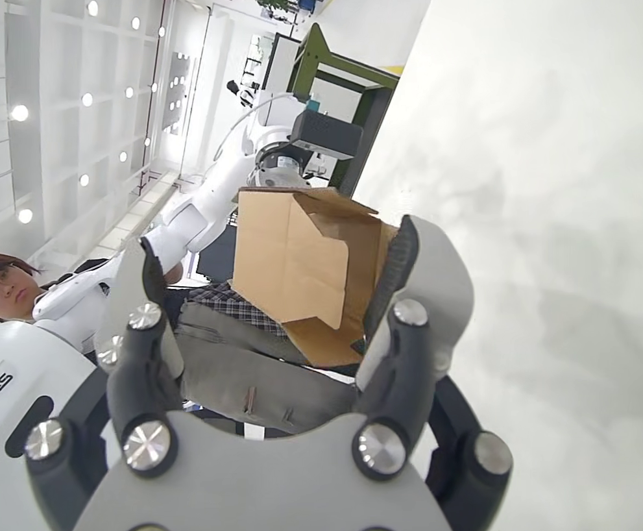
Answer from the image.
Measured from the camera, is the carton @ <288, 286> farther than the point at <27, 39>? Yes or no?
No.
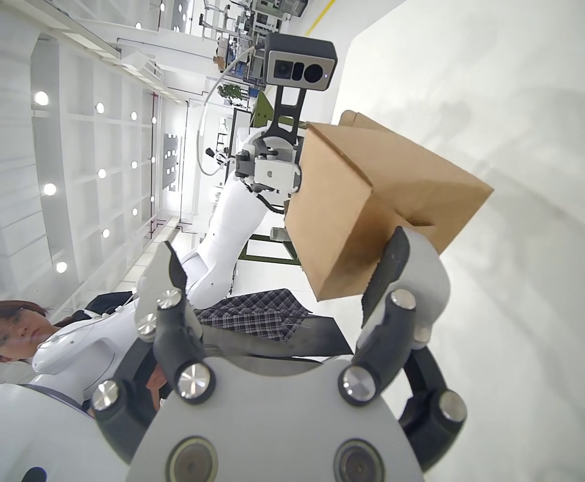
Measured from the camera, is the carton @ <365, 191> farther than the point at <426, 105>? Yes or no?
No.
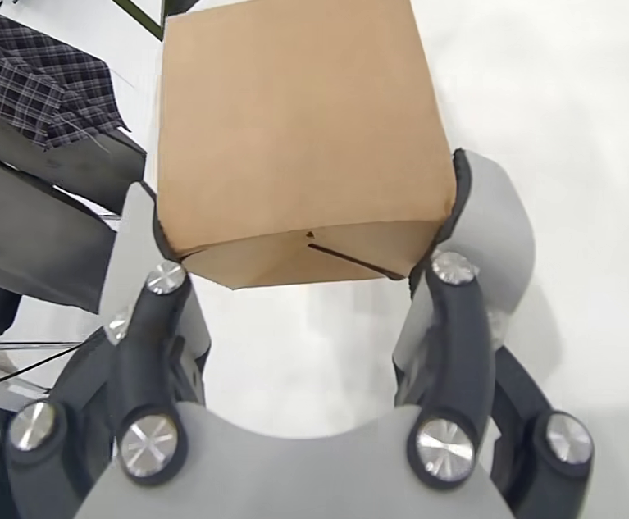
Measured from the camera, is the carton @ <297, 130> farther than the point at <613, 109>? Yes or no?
No.
